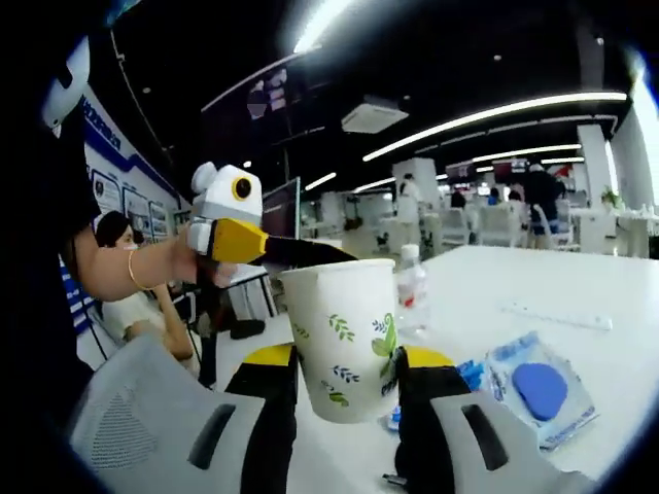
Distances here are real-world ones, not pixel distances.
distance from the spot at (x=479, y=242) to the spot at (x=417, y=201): 131.7 centimeters
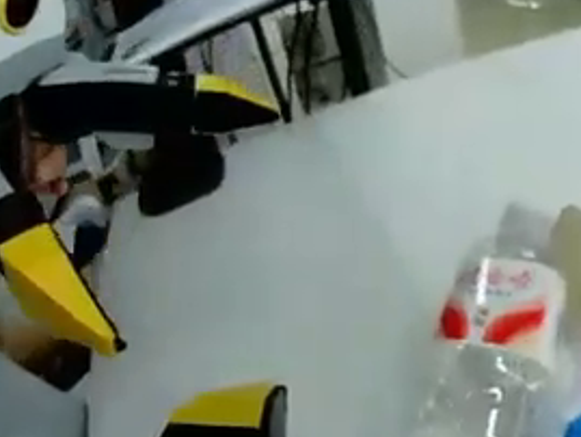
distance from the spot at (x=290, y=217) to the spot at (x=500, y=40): 266.8 centimeters
